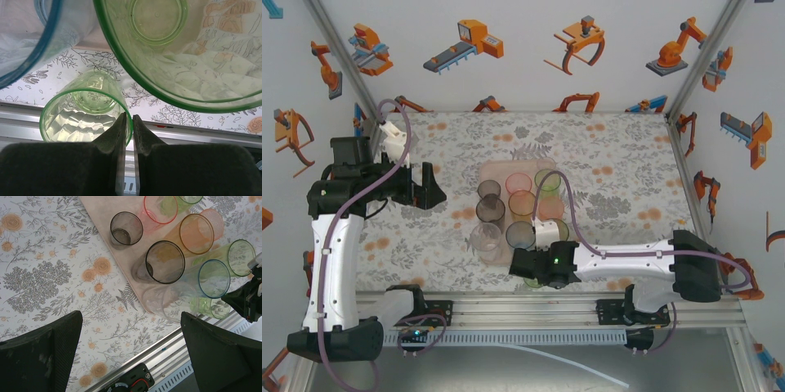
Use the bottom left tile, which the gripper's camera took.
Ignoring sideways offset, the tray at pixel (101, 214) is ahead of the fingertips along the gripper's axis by 13.2 inches.
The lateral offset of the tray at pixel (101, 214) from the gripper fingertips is 3.0 inches to the left.
